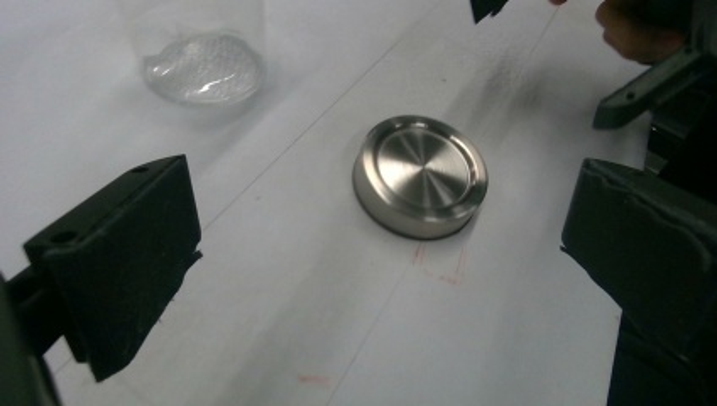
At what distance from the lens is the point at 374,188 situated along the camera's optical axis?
0.185 metres

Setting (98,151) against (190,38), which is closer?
(98,151)

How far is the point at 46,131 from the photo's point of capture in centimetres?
18.9

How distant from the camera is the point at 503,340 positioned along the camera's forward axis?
0.174 m

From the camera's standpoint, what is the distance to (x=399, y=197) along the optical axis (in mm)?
184

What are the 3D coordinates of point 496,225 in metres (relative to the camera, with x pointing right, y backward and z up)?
(0.078, -0.209, -0.013)

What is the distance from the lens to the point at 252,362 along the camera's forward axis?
0.150m

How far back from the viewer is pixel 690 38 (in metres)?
0.157

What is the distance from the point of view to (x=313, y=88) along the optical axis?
0.241 metres

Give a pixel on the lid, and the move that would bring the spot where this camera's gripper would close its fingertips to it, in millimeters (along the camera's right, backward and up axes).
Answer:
(420, 176), offset (28, -87, 9)

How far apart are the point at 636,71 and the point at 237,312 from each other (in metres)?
0.388

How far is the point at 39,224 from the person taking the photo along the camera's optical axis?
0.164 meters

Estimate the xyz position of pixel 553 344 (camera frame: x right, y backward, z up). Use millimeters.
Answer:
(95, -177, -68)

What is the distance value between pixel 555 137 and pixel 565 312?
0.130 metres

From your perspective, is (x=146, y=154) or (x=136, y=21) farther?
(x=136, y=21)

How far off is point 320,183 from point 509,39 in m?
0.230

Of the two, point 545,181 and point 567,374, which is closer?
point 567,374
